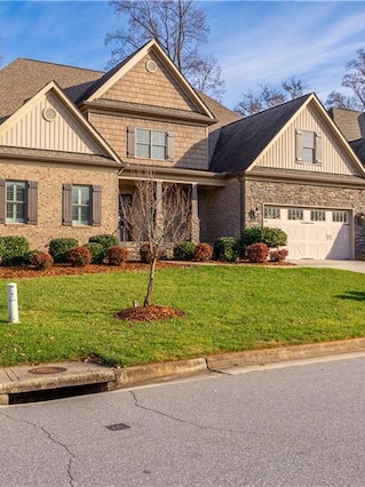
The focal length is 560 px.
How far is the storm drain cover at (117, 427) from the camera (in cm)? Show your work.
Endpoints: (106, 428), (129, 425)
Actual size ≈ 22.7 cm
Apparent size = sqrt((129 - 106)^2 + (428 - 425)^2) = 23 px
Distance = focal length * actual size / apparent size = 560 * 22.7 / 23 = 552.7 cm
